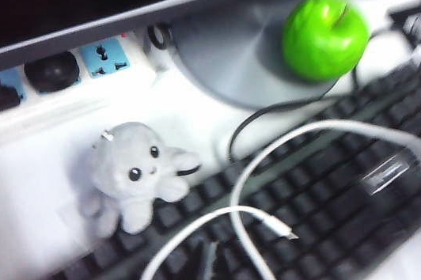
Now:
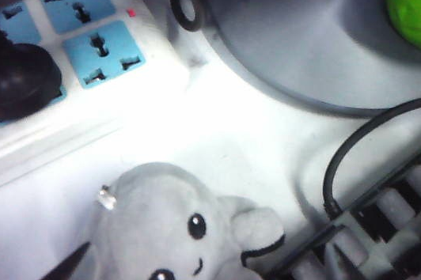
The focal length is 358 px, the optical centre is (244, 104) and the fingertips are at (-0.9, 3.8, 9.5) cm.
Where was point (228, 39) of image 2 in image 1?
[183, 56]
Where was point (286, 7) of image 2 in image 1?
[222, 39]
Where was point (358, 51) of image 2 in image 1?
[263, 72]
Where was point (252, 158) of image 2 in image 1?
[189, 130]
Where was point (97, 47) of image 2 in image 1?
[100, 53]
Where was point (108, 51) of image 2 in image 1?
[107, 57]
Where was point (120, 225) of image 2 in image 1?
[116, 146]
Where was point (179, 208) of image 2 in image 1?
[146, 141]
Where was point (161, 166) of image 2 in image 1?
[138, 123]
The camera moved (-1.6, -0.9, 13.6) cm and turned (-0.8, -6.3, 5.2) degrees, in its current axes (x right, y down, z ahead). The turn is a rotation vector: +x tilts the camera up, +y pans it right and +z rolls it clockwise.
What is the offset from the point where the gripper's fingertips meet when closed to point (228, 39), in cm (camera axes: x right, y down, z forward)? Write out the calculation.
In image 1: (183, 56)
Lens distortion: small, but the parallax is too slight for a reliable depth
Depth by eye ≈ 22.6 cm
Right of the camera = (x - centre x) * depth / focal length = (228 - 244) * 22.6 / 358 = -1.0 cm
Down from the camera = (y - centre y) * depth / focal length = (39 - 104) * 22.6 / 358 = -4.1 cm
Offset = (right, down, depth) - fingertips = (-1.0, -4.1, 22.6) - (-0.9, 3.8, 9.5) = (-0.1, -7.9, 13.1) cm
Is that point where the fingertips would close? no
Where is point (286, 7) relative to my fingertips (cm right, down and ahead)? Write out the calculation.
In image 1: (222, 39)
Lens distortion: small
Corrected for the turn = (222, 39) rotated by (0.8, 6.3, -5.2) degrees = (255, 34)
Parallax in x = 255 - 286 = -31 px
Pixels from centre = 255 - 244 = 11 px
Depth = (focal length * move right - pixels from centre * move ahead) / parallax = (358 * (-1.6) - 11 * 13.6) / (-31) = (-572.8 - 149.6) / (-31) = -722.4 / (-31) = 23.3 cm
Right of the camera = (x - centre x) * depth / focal length = (286 - 244) * 23.3 / 358 = 2.7 cm
Down from the camera = (y - centre y) * depth / focal length = (7 - 104) * 23.3 / 358 = -6.3 cm
Offset = (right, down, depth) - fingertips = (2.7, -6.3, 23.3) - (-0.9, 3.8, 9.5) = (3.6, -10.1, 13.8) cm
Is that point where the fingertips would close? no
